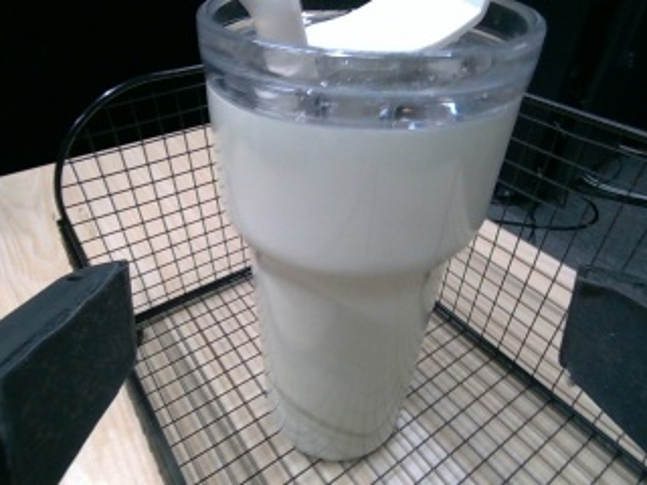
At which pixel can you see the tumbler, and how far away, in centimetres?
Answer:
(360,251), 12.7 cm
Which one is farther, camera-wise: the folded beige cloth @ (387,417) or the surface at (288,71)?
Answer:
This photo doesn't show any folded beige cloth.
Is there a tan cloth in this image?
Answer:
No.
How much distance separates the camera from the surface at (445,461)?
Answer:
24.0 cm.
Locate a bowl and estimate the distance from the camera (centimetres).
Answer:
No bowl in view, so I can't say.
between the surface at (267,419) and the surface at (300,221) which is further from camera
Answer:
The surface at (267,419).
